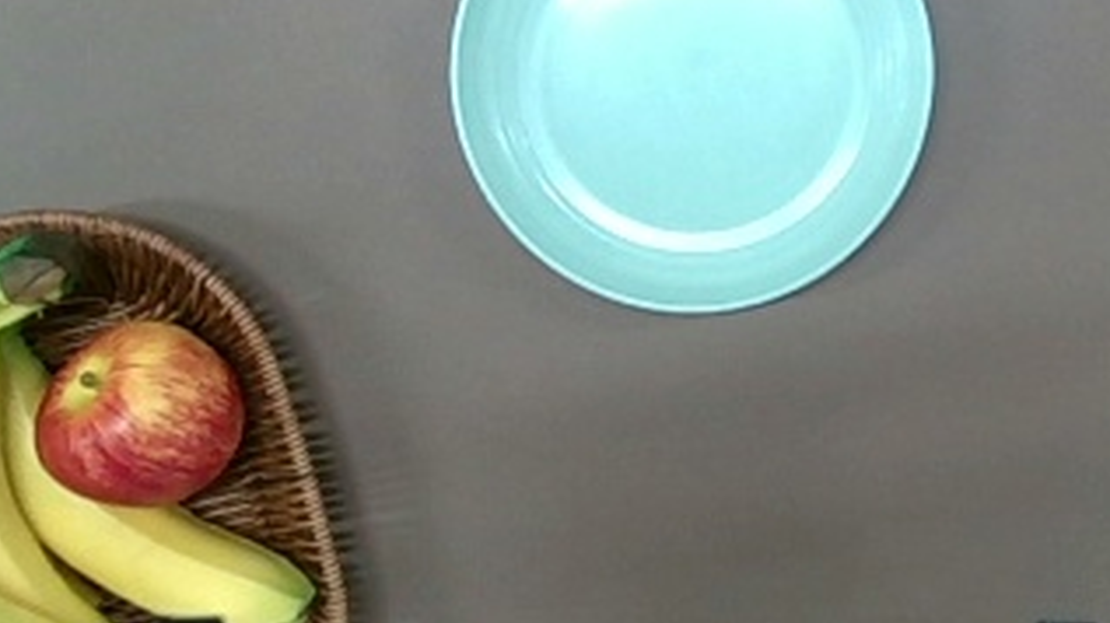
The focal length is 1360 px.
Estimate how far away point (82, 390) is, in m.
0.537
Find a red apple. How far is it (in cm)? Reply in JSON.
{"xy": [138, 421], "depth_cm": 53.0}
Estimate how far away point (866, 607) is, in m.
0.589
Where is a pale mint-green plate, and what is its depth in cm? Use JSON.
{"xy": [691, 26], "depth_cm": 57.3}
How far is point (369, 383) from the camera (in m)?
0.597
